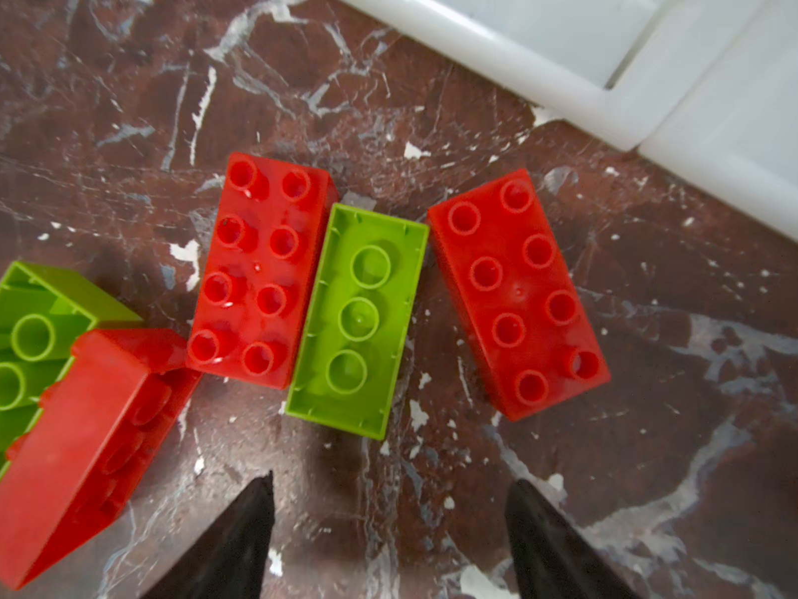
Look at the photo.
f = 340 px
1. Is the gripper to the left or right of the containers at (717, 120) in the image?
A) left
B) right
A
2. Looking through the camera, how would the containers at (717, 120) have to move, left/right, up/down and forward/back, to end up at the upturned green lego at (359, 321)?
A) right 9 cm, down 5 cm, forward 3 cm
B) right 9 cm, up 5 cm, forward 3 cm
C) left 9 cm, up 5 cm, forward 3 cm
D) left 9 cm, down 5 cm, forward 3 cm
D
